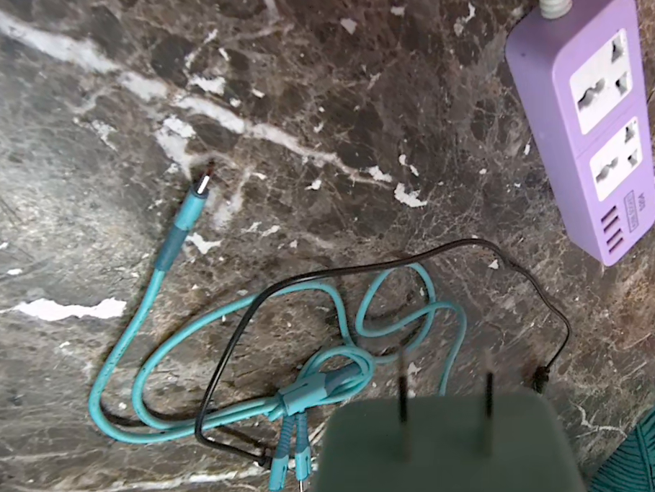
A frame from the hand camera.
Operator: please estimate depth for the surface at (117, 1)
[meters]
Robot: 0.154 m
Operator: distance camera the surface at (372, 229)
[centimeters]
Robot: 23.0 cm
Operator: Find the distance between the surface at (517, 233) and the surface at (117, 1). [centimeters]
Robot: 21.4 cm
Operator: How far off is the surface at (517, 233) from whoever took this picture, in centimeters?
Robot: 27.2 cm
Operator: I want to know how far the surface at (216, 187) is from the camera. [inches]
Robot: 7.6 in
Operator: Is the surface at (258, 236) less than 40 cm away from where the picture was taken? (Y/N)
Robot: Y
